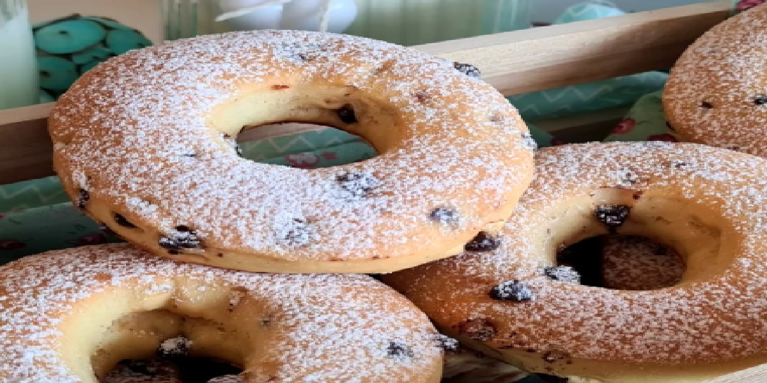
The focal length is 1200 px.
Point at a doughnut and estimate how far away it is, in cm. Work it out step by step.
Position in the image: (279, 210)
Opposite edges: (53, 142), (532, 165)
Size in the image = √((532 − 53)² + (165 − 142)²) = 480 px
Actual size ≈ 8.8 cm
Depth = focal length × actual size / size in the image = 1200 × 8.8 / 480 = 22.0 cm
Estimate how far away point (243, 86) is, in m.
0.237
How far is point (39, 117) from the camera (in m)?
0.249
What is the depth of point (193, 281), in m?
0.214
